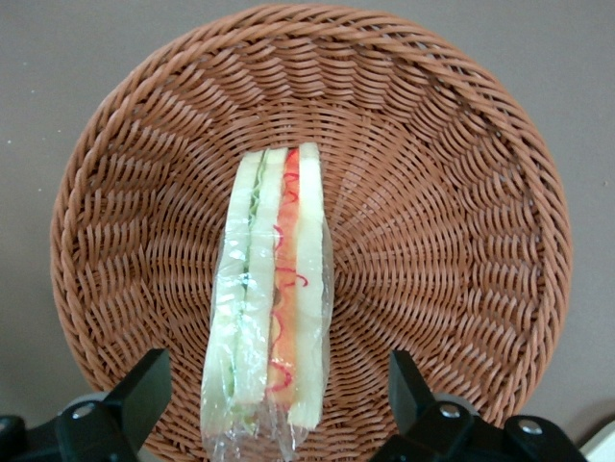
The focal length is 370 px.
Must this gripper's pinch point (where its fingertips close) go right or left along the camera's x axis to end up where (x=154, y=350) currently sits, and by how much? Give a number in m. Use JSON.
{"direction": "left", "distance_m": 0.048}

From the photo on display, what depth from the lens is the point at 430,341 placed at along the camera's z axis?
0.258 m

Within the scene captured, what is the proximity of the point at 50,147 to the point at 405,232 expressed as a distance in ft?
0.818

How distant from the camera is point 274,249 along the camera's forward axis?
0.178m

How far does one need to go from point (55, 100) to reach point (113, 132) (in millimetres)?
93

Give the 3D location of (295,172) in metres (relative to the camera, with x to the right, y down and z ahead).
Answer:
(-0.008, -0.034, 0.203)

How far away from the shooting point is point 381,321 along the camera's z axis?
0.257 metres

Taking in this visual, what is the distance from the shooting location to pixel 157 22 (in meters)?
0.240

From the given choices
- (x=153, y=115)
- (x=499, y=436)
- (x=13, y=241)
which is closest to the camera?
(x=499, y=436)

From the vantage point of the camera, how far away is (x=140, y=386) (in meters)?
0.123

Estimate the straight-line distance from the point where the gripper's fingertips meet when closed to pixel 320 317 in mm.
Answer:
24

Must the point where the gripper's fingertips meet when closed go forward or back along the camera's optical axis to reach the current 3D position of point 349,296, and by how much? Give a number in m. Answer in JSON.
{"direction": "forward", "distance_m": 0.091}

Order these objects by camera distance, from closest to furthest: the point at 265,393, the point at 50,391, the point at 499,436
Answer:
the point at 499,436
the point at 265,393
the point at 50,391

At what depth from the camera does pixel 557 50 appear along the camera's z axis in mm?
237

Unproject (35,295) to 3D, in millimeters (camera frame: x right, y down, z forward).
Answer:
(-205, 44, 276)

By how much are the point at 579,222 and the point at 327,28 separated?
8.42 inches

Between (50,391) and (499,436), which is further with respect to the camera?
(50,391)

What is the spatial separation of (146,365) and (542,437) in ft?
0.402

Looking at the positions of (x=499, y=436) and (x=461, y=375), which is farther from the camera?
(x=461, y=375)

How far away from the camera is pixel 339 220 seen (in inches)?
9.69

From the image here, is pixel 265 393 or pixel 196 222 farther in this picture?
pixel 196 222

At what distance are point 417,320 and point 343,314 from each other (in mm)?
51

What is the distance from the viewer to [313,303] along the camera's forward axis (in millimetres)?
168

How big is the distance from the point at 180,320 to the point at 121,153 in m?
0.119

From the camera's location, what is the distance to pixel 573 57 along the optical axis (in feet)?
0.778

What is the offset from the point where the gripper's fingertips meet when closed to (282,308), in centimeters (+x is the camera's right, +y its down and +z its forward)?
(0.0, -2.1, 0.1)

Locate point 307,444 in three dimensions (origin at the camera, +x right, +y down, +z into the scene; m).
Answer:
(-0.001, 0.143, 0.256)
